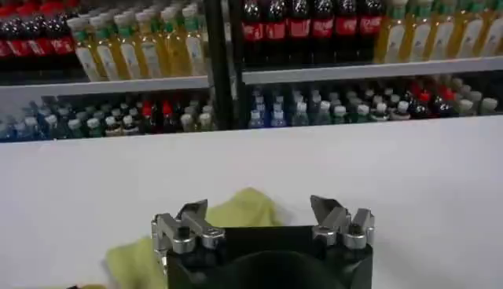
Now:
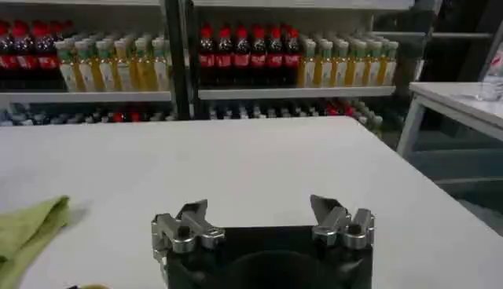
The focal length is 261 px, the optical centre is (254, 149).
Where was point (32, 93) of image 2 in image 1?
[49, 85]
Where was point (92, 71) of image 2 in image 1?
[113, 54]
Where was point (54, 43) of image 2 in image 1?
[67, 22]
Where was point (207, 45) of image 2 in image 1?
[254, 10]
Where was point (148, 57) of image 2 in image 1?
[177, 32]
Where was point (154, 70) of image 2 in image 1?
[186, 48]
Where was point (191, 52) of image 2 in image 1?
[233, 21]
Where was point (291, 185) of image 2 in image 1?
out of view
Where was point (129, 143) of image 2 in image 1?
[141, 179]
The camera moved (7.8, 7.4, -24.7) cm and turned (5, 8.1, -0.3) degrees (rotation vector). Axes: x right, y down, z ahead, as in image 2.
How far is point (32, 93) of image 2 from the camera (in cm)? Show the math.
In image 1: (49, 85)
Lens distortion: small
With the camera's turn undone = (49, 85) rotated by (-5, -8.1, 0.3) degrees = (-13, 101)
Disparity in x = -13 - 32 = -45 px
Pixels from centre = -13 - 254 = -267 px
Depth = (focal length * move right - pixels from centre * move ahead) / disparity = (261 * 7.8 - (-267) * (-24.7)) / (-45) = (2035.8 - 6594.9) / (-45) = -4559.1 / (-45) = 101.3 cm
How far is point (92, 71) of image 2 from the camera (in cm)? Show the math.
In image 1: (113, 54)
Lens distortion: small
With the camera's turn undone = (113, 54) rotated by (-5, -8.1, 0.3) degrees = (67, 71)
Disparity in x = 67 - 92 = -25 px
Pixels from centre = 67 - 254 = -187 px
Depth = (focal length * move right - pixels from centre * move ahead) / disparity = (261 * 7.8 - (-187) * (-24.7)) / (-25) = (2035.8 - 4618.9) / (-25) = -2583.1 / (-25) = 103.3 cm
